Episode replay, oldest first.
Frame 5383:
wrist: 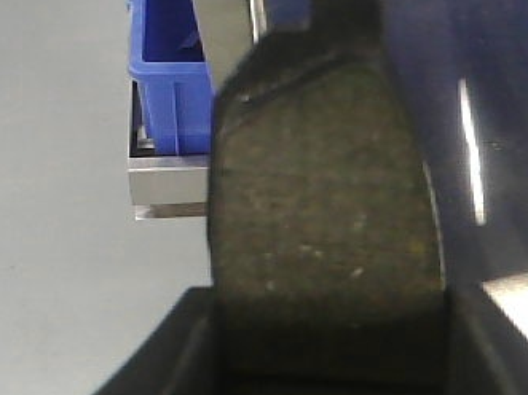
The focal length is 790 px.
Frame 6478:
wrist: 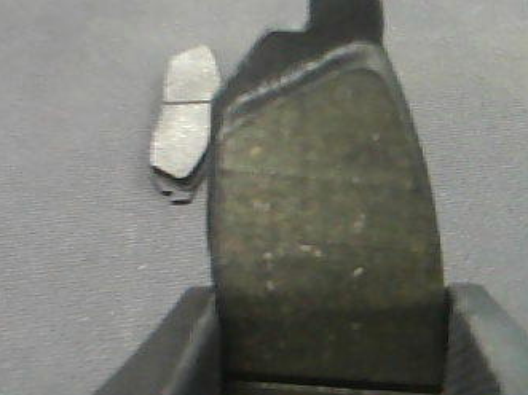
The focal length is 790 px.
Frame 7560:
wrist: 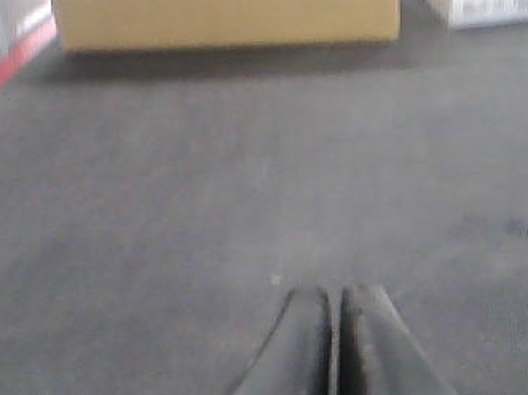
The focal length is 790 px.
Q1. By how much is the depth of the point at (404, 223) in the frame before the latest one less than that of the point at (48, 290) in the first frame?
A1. 1.14 meters.

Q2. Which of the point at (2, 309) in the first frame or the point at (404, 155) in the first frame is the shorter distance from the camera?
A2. The point at (404, 155) in the first frame.

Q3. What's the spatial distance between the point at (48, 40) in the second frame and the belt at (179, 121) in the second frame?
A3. Approximately 0.13 meters.

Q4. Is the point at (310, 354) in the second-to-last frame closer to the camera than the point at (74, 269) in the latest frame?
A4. Yes.

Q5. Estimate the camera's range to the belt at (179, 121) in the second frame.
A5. Approximately 0.43 meters.

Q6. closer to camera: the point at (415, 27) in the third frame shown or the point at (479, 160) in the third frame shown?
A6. The point at (479, 160) in the third frame shown.

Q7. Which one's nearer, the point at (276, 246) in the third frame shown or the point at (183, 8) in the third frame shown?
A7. The point at (276, 246) in the third frame shown.

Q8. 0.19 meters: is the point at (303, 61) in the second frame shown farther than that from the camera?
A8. No.

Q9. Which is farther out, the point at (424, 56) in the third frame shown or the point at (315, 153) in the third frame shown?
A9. The point at (424, 56) in the third frame shown.

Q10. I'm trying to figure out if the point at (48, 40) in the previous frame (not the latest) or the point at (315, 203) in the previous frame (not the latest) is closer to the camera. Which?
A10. The point at (315, 203) in the previous frame (not the latest).

